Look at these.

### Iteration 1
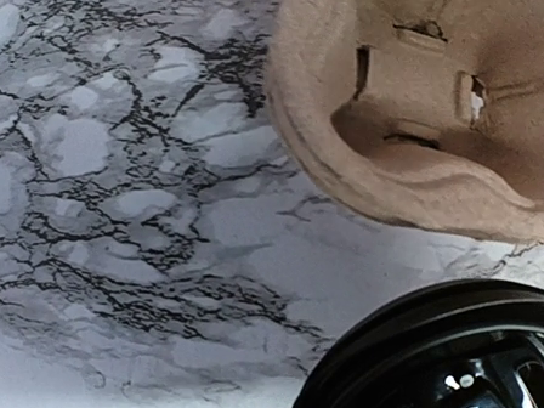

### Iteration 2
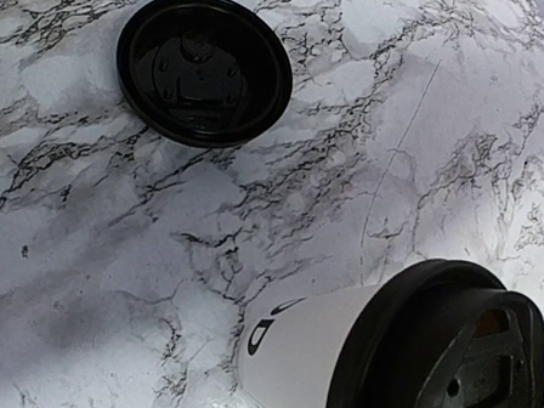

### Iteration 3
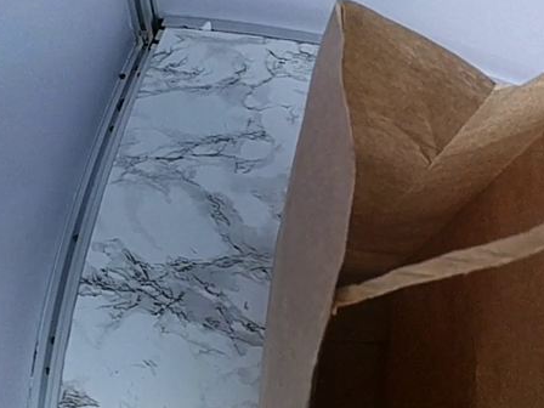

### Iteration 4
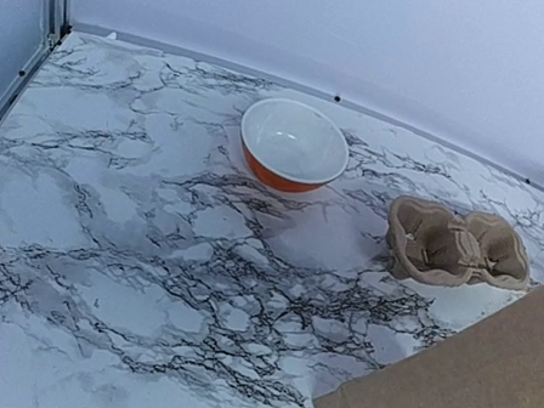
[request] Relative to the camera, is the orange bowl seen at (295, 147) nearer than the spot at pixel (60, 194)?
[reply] Nope.
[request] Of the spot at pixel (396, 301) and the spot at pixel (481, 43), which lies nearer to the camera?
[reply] The spot at pixel (396, 301).
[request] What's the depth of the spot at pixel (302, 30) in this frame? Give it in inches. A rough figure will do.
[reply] Approximately 21in.
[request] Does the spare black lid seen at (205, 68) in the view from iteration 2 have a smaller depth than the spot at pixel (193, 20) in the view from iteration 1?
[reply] Nope.
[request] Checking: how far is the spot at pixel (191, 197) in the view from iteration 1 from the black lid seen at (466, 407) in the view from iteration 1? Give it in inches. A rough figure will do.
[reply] Approximately 4in.
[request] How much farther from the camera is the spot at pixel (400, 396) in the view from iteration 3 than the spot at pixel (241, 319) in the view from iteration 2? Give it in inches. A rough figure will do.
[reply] 4in.
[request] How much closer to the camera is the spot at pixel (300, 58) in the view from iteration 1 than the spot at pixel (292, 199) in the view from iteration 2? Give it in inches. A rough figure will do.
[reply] 5in.
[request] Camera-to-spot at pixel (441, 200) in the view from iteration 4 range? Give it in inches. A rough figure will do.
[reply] Approximately 21in.
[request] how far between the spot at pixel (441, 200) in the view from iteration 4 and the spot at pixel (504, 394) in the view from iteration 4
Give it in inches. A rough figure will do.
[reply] Approximately 16in.
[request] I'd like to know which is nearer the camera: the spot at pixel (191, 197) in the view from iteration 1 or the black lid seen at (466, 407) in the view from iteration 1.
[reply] The black lid seen at (466, 407) in the view from iteration 1.
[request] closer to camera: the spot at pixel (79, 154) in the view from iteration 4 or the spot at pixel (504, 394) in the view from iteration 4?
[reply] The spot at pixel (504, 394) in the view from iteration 4.
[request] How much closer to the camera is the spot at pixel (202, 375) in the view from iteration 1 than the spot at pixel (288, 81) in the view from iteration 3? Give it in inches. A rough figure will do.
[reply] 14in.
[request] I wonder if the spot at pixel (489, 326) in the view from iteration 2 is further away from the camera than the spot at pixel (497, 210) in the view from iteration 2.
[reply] Nope.
